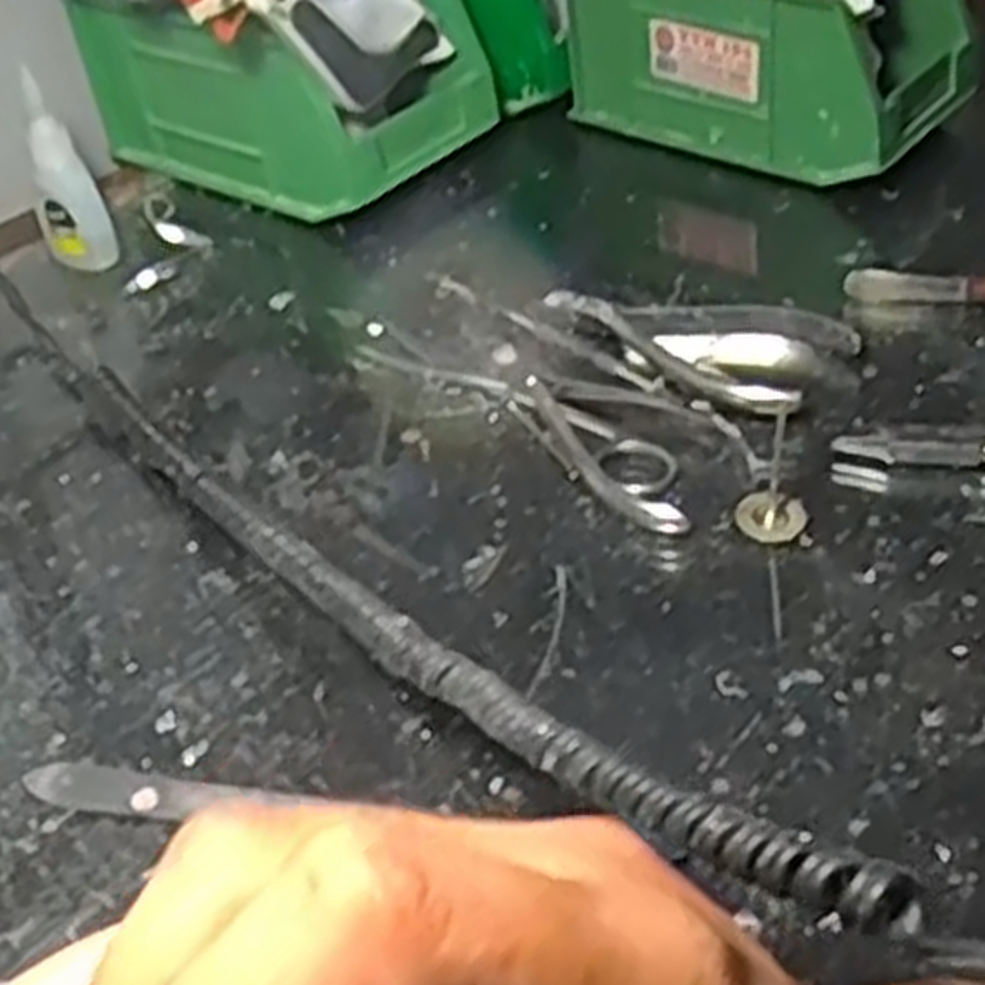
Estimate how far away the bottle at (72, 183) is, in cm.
57.0
